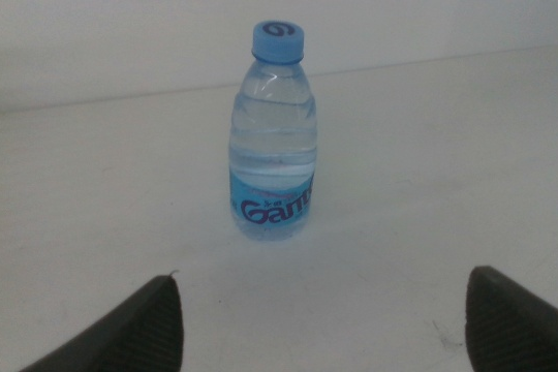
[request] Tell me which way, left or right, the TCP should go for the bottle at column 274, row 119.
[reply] left
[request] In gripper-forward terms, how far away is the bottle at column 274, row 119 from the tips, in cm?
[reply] 20 cm
